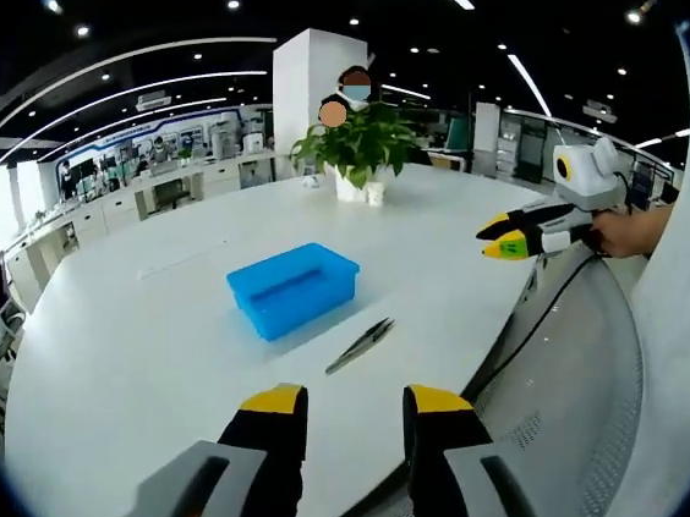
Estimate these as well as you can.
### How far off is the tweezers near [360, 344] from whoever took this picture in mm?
307 millimetres.

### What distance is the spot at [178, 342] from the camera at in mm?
296 millimetres.

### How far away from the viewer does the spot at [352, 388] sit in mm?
248 millimetres.

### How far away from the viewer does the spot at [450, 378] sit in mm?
250 millimetres.

